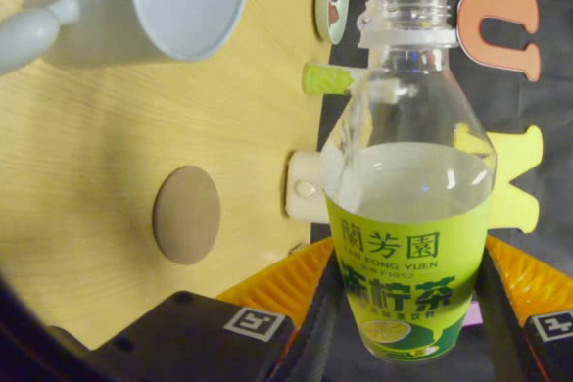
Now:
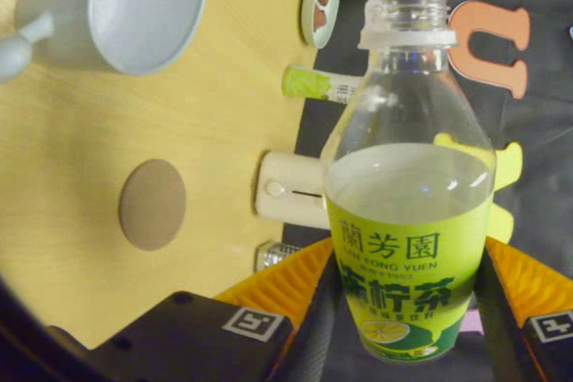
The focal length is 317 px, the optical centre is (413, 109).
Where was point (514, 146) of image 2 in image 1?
[534, 129]
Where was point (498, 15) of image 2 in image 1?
[505, 0]
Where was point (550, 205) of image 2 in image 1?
out of view
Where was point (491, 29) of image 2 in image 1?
[500, 15]
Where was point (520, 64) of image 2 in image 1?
[532, 47]
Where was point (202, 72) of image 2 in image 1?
[226, 72]
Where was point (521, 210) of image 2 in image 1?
[545, 193]
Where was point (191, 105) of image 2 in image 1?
[218, 106]
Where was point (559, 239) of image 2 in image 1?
out of view
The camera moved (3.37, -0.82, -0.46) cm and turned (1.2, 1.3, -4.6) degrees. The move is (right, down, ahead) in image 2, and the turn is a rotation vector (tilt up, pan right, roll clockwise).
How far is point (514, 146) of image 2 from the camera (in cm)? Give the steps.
Match in image 1: (534, 129)
Lens distortion: too large to triangulate
Depth by eye ≈ 88.5 cm
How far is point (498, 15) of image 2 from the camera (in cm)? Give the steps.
Match in image 1: (505, 0)
Lens distortion: too large to triangulate
Depth by eye ≈ 94.1 cm
